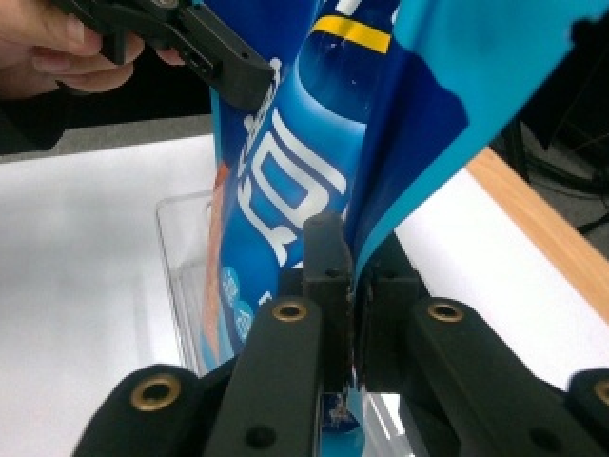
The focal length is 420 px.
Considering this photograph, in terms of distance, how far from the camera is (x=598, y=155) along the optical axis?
4.622ft

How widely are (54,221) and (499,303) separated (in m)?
0.406

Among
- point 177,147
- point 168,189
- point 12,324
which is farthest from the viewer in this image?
point 177,147

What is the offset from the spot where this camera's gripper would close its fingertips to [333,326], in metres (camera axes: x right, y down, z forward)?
(-0.002, 0.012, -0.032)

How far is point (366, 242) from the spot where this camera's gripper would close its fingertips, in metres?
0.029

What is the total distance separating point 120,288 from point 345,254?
301 millimetres

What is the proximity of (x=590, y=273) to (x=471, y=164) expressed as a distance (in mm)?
176

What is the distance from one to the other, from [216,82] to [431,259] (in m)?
0.276

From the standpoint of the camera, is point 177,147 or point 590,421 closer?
point 590,421

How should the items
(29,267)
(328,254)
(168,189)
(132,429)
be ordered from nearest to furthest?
(132,429) → (328,254) → (29,267) → (168,189)

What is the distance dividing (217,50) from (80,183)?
33.2 cm

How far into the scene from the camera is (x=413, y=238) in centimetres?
39.3

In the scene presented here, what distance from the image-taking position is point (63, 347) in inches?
11.89

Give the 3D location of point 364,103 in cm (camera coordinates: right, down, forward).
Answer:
(1.4, -2.8, 9.3)

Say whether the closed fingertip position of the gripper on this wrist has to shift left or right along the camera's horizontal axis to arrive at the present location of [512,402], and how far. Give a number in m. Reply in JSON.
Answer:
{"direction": "right", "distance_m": 0.019}

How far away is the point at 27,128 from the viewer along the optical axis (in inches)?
9.14

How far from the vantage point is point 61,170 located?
0.431 m

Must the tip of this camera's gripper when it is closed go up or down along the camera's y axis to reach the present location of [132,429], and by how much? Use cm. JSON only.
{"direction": "down", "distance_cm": 1.8}

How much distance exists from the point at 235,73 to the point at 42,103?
0.145m

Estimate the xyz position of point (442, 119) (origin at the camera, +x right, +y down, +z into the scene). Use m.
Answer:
(0.021, -0.017, 0.063)

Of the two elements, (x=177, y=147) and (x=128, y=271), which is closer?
(x=128, y=271)

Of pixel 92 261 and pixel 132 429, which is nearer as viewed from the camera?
pixel 132 429

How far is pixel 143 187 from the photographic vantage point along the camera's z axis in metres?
0.420

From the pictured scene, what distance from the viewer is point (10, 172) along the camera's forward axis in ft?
1.394

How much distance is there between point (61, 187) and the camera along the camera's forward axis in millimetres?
414

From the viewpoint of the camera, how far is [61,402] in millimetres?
276

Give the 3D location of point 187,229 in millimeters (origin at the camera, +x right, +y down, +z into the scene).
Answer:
(-91, 1, 323)
